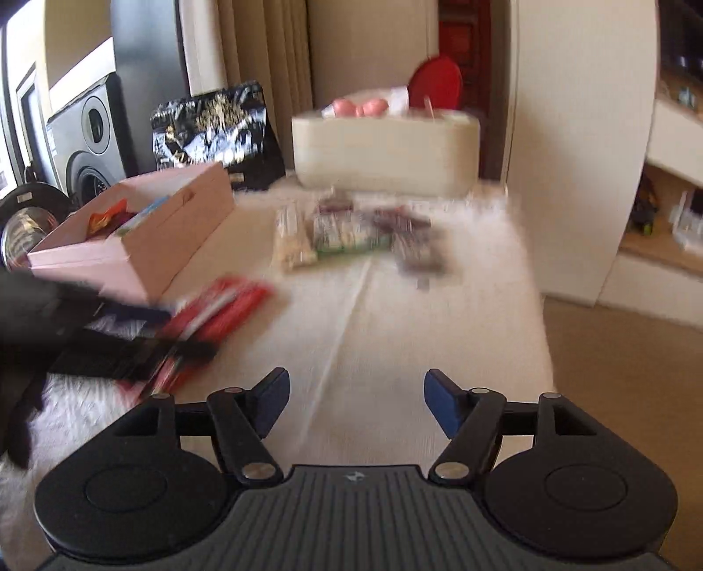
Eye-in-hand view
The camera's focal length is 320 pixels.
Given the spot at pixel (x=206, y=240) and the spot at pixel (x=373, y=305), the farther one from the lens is the spot at pixel (x=206, y=240).
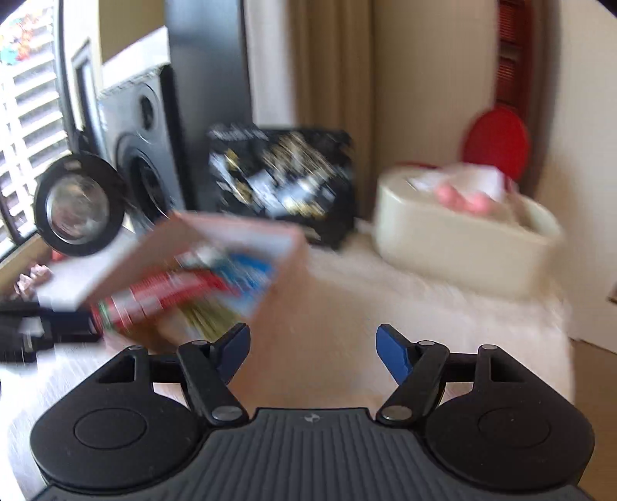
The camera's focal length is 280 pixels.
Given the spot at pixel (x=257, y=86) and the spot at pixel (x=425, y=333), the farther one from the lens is the spot at pixel (x=257, y=86).
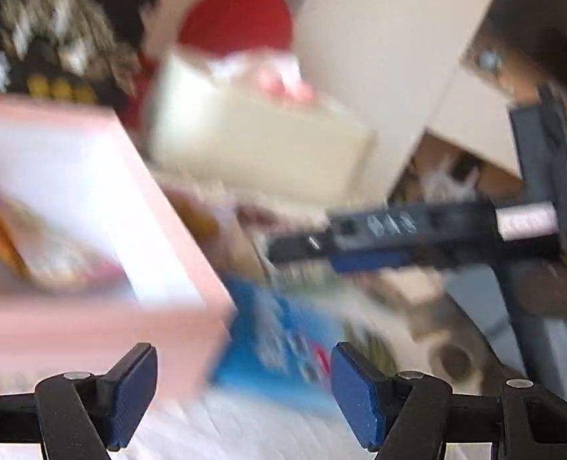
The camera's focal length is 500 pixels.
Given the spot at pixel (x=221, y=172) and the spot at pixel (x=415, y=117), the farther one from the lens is the spot at pixel (x=415, y=117).
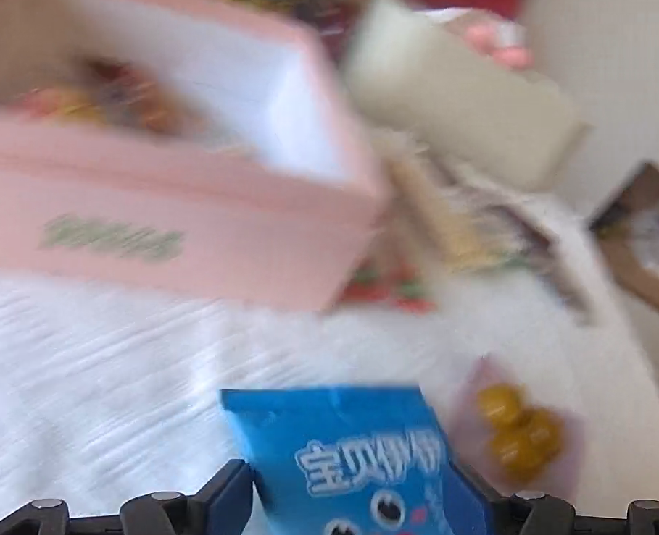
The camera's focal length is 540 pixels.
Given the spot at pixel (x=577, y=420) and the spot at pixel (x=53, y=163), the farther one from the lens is the spot at pixel (x=577, y=420).
